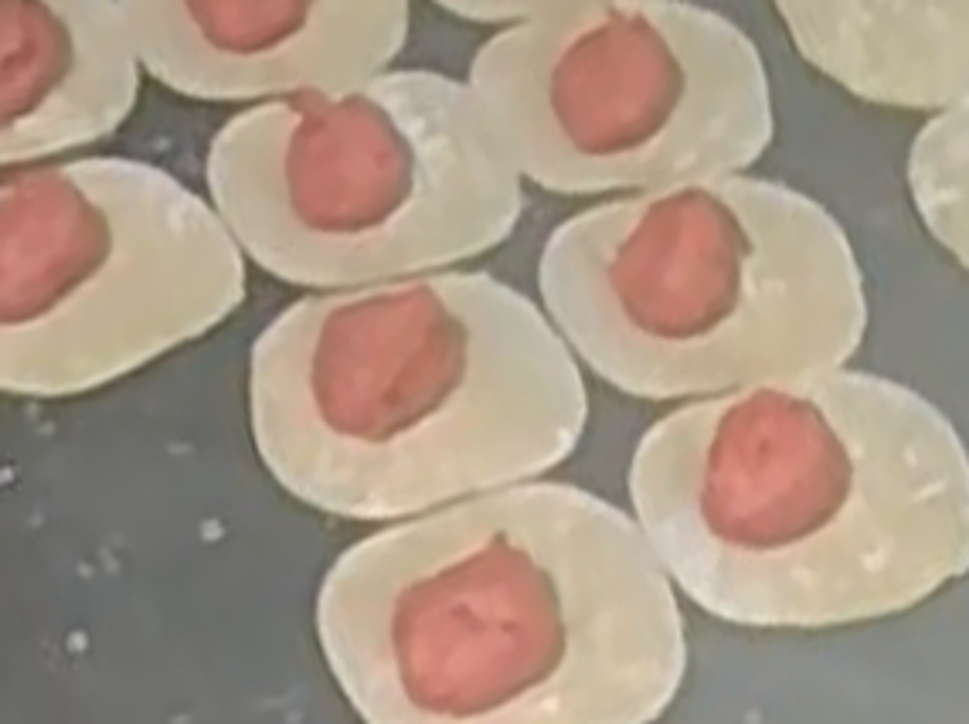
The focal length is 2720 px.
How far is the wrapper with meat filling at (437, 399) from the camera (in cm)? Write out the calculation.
Endpoints: (249, 399), (586, 399)
Real size ≈ 8.4 cm
Size in pixels = 586 - 249 = 337 px
Distance from the camera = focal length * real size / size in pixels = 2720 * 8.4 / 337 = 67.8 cm
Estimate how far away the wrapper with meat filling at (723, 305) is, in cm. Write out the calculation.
Endpoints: (538, 291), (864, 291)
Real size ≈ 8.5 cm
Size in pixels = 864 - 538 = 326 px
Distance from the camera = focal length * real size / size in pixels = 2720 * 8.5 / 326 = 70.9 cm
